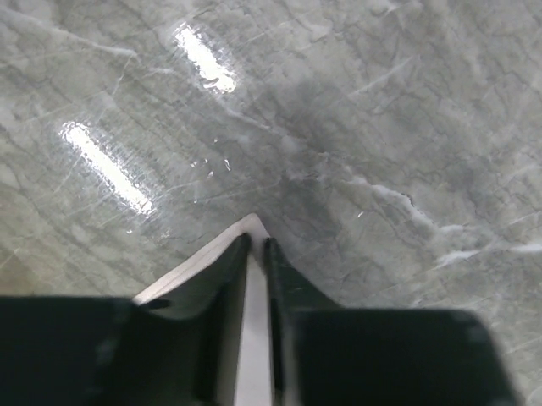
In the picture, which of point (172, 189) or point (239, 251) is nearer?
point (239, 251)

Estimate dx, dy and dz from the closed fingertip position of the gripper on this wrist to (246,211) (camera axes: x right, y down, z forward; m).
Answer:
(-0.005, -0.015, 0.002)

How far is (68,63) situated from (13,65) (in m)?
0.02

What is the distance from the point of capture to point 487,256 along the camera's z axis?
0.17m

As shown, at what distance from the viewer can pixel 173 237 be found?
152 millimetres

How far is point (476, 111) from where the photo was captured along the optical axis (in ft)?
0.48

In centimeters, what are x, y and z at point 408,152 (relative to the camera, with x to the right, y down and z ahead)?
(6.3, -2.4, 14.9)

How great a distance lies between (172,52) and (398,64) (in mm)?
94

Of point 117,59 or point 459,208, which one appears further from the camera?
point 459,208

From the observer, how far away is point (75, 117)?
0.14m

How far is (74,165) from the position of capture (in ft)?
0.46

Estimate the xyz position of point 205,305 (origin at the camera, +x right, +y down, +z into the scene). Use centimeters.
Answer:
(-1.4, 2.2, 7.4)

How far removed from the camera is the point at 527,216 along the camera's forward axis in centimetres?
16.2

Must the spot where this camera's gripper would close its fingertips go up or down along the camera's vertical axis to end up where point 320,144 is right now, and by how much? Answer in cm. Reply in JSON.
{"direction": "up", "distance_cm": 4.4}

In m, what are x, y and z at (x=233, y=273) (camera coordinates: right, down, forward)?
(-0.011, 0.021, 0.100)

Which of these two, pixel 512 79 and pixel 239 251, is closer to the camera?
pixel 239 251

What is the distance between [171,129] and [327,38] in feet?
0.24

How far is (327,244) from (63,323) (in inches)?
5.30

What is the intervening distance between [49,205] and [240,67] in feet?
0.34

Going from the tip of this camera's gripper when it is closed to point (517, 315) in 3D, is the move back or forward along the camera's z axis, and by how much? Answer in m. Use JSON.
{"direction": "forward", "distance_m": 0.028}

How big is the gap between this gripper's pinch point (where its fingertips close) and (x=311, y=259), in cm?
2.9

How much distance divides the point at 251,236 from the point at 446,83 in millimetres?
109

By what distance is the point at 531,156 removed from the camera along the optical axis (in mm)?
154

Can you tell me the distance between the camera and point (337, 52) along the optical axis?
136 millimetres

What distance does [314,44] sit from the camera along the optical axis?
0.14 metres
